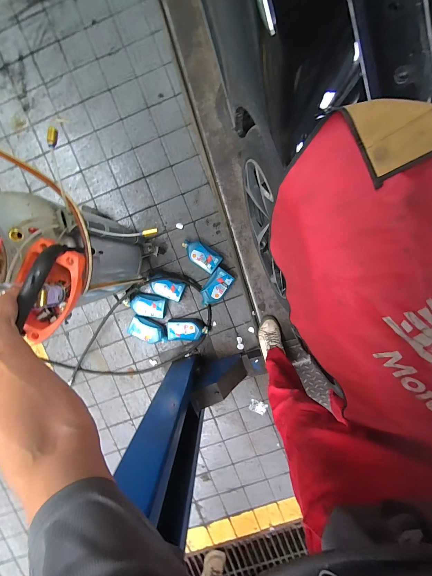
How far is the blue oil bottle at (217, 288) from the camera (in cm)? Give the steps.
Edges: (227, 272), (204, 305)
Actual span: about 21.5 cm
Apparent span = sqrt((227 - 204)^2 + (305 - 272)^2) = 40 px
Focal length: about 250 px
Depth = focal length * actual span / apparent span = 250 * 21.5 / 40 = 134.4 cm
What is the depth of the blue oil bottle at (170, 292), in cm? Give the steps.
Edges: (150, 282), (183, 293)
Actual span: about 19.4 cm
Apparent span = sqrt((183 - 150)^2 + (293 - 282)^2) = 35 px
Depth = focal length * actual span / apparent span = 250 * 19.4 / 35 = 138.6 cm
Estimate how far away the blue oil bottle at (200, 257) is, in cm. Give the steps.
Edges: (184, 242), (218, 267)
Actual span: about 22.2 cm
Apparent span = sqrt((218 - 184)^2 + (267 - 242)^2) = 42 px
Depth = focal length * actual span / apparent span = 250 * 22.2 / 42 = 132.1 cm
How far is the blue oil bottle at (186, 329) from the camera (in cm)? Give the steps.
Edges: (166, 331), (207, 329)
Actual span: about 21.9 cm
Apparent span = sqrt((207 - 166)^2 + (331 - 329)^2) = 41 px
Depth = focal length * actual span / apparent span = 250 * 21.9 / 41 = 133.5 cm
